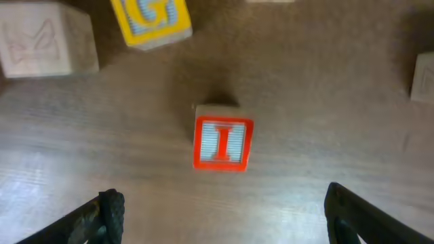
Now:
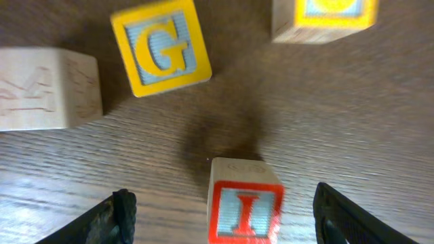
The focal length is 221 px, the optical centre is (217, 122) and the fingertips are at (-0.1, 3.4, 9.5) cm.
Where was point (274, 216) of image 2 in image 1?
[246, 145]
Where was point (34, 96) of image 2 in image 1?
[41, 46]
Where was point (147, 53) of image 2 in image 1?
[136, 6]
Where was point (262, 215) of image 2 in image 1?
[236, 144]
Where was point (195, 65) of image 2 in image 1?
[177, 18]
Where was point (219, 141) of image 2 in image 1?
[201, 91]
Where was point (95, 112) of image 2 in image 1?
[92, 64]
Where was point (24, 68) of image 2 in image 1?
[32, 20]
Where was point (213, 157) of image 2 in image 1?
[197, 105]
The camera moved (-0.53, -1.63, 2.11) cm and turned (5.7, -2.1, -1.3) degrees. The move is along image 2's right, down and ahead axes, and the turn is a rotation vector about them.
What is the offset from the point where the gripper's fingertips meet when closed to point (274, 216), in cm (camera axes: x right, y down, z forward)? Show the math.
Same point in image 1: (246, 145)
Lens distortion: small
Corrected for the turn = (246, 145) rotated by (-5.7, 2.1, 1.3) degrees = (254, 168)
Disparity in y = 168 - 216 = -48 px
Pixels from centre = 168 - 122 = 46 px
Depth = (focal length · move down - pixels from centre · move ahead) / disparity = (221 · (-1.63) - 46 · 2.11) / (-48) = (-360.23 - 97.06) / (-48) = -457.29 / (-48) = 9.5 cm
Right of the camera = (x - centre x) · depth / focal length = (274 - 217) · 9.5 / 221 = 2.5 cm
Down from the camera = (y - centre y) · depth / focal length = (216 - 122) · 9.5 / 221 = 4.0 cm
Offset = (right, down, depth) - fingertips = (2.5, 4.0, 9.5) - (-0.1, 3.4, 9.5) = (2.6, 0.6, 0.0) cm
Would the fingertips close on that exact spot? maybe
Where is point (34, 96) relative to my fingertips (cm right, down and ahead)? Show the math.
Same point in image 1: (41, 46)
Lens distortion: small
Corrected for the turn = (41, 46) rotated by (-5.7, 2.1, 1.3) degrees = (60, 68)
Disparity in y = 68 - 96 = -28 px
Pixels from centre = 68 - 122 = -54 px
Depth = (focal length · move down - pixels from centre · move ahead) / disparity = (221 · (-1.63) - (-54) · 2.11) / (-28) = (-360.23 - (-113.94)) / (-28) = -246.29 / (-28) = 8.8 cm
Right of the camera = (x - centre x) · depth / focal length = (34 - 217) · 8.8 / 221 = -7.3 cm
Down from the camera = (y - centre y) · depth / focal length = (96 - 122) · 8.8 / 221 = -1.0 cm
Offset = (right, down, depth) - fingertips = (-7.3, -1.0, 8.8) - (-0.1, 3.4, 9.5) = (-7.2, -4.4, -0.7) cm
Would the fingertips close on that exact spot? no
